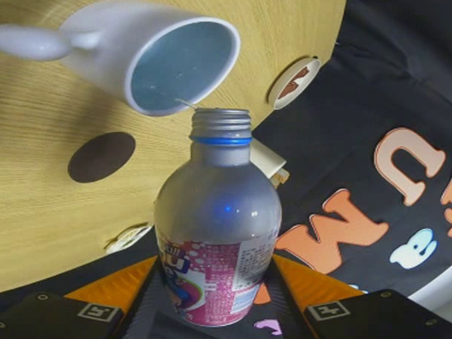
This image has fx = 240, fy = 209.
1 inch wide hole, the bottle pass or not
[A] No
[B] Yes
A
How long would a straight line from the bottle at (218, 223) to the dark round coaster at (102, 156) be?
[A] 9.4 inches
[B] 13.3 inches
A
